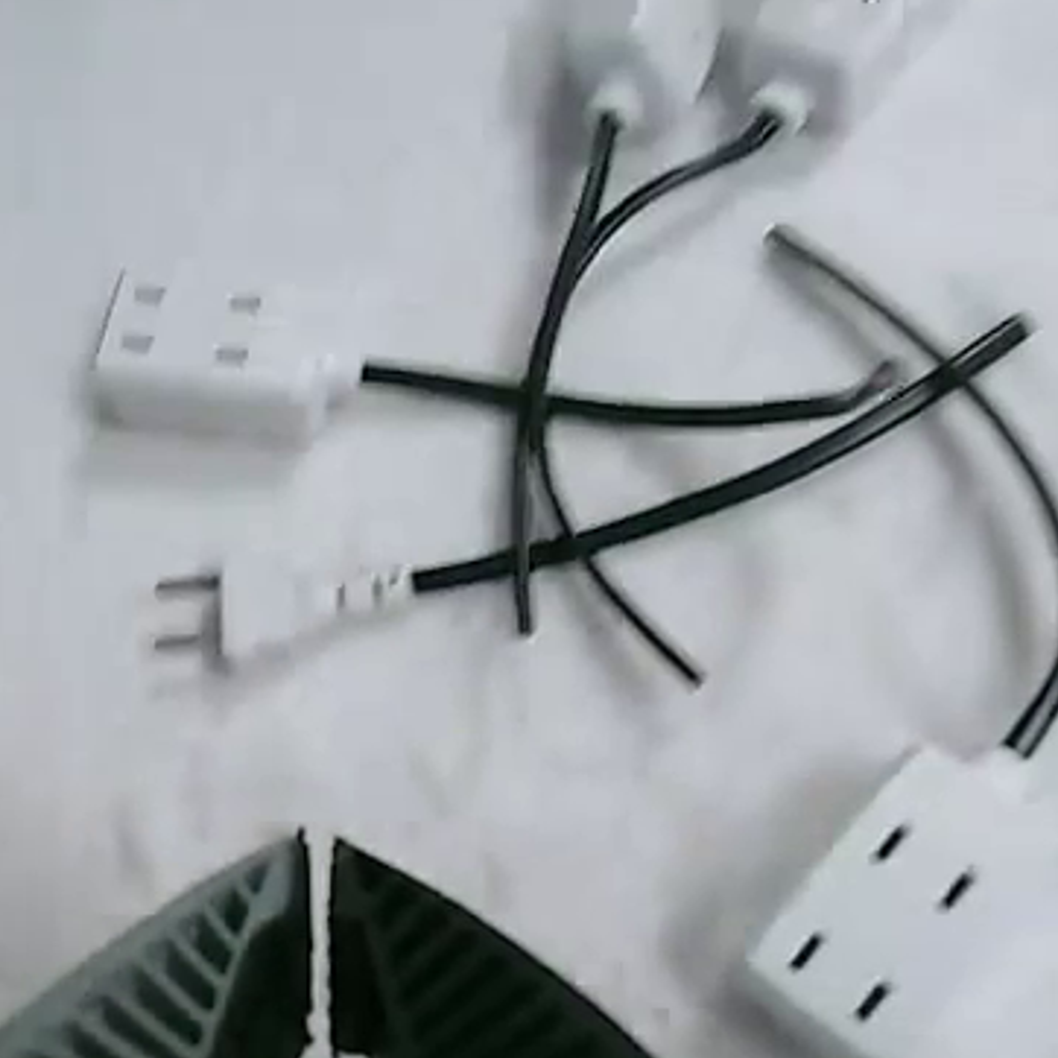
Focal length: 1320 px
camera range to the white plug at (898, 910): 21.2 cm
